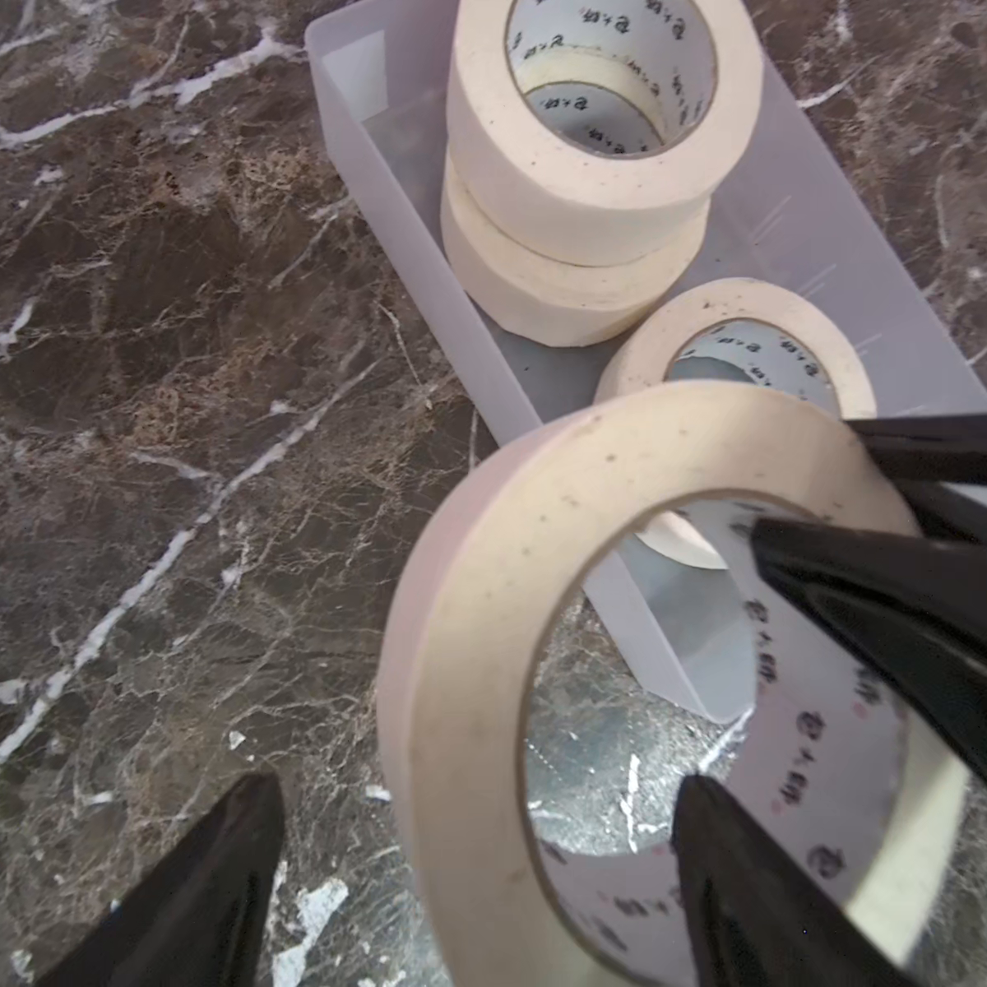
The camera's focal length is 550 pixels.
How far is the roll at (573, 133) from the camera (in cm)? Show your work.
True size ≈ 11.2 cm
Opposite edges: (448, 133), (751, 133)
Apparent size = 751 − 448 = 303 px
Distance = focal length × true size ÷ apparent size = 550 × 11.2 ÷ 303 = 20.3 cm
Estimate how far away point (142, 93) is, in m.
0.26
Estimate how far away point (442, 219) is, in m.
0.24
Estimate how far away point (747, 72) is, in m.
0.21
